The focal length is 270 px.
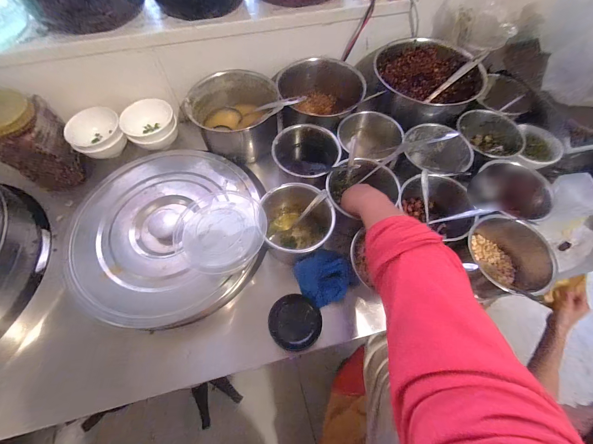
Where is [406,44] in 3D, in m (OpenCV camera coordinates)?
(0.266, -0.427, 0.656)

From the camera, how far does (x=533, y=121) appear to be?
616mm

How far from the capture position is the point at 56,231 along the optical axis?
0.573 meters

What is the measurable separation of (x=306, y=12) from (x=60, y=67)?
0.584 metres

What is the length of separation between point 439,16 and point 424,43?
6.2 centimetres

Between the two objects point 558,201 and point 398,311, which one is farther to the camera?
point 558,201

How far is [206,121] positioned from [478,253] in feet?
2.192

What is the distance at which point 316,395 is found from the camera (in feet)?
3.514

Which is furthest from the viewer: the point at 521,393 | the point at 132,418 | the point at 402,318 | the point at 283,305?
the point at 132,418

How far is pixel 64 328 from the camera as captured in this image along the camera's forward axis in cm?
50.0

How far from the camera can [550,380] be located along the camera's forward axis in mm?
691

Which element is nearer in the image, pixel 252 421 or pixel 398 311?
pixel 398 311

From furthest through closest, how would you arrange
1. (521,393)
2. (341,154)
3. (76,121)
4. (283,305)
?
(76,121) → (341,154) → (283,305) → (521,393)

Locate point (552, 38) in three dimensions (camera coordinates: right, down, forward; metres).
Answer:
(0.608, -0.436, 0.646)

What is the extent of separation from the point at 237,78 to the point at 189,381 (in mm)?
669

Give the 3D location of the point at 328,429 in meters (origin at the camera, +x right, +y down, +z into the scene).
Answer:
(0.091, 0.584, 0.765)

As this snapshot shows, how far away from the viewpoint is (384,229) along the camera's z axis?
1.133 feet

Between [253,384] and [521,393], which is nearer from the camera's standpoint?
[521,393]

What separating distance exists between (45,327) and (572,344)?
1892 millimetres

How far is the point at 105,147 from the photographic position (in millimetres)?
609

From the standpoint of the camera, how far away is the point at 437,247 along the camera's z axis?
0.306 m

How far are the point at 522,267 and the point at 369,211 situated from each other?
31.5 cm

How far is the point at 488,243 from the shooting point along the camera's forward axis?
52.9cm
